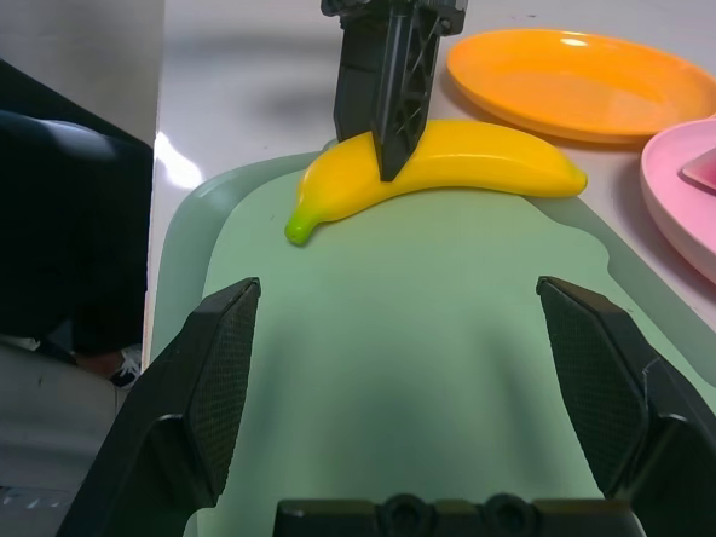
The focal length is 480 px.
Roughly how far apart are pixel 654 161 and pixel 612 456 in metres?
0.236

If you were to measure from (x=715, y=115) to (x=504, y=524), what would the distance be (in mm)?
341

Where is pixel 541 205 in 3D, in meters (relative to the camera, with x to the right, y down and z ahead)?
(0.099, -0.034, 0.256)

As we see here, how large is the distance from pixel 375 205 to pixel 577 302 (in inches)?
6.08

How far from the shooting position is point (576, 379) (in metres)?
0.105

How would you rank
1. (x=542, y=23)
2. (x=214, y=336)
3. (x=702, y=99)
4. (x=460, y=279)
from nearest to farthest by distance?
(x=214, y=336) < (x=460, y=279) < (x=702, y=99) < (x=542, y=23)

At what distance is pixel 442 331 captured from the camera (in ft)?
0.630

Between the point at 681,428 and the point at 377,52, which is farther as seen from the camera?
the point at 377,52

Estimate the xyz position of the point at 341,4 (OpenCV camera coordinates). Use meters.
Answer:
(-0.008, -0.137, 0.244)

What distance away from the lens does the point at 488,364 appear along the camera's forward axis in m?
0.180

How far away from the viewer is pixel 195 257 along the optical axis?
0.223 meters

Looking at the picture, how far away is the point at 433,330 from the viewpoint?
0.630ft

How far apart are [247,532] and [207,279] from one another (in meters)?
0.109

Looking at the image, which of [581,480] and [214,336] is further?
[581,480]

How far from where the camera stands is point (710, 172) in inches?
10.43

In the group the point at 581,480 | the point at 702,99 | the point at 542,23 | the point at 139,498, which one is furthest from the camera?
the point at 542,23

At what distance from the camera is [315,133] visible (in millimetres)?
320

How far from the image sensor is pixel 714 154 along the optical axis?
27.0 cm

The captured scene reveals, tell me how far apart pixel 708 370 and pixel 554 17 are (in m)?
0.456

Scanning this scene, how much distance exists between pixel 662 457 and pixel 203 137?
30.5 centimetres

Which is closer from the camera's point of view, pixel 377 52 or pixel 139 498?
pixel 139 498

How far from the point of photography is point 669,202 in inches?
10.05

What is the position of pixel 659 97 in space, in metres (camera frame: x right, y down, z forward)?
(0.228, -0.130, 0.354)
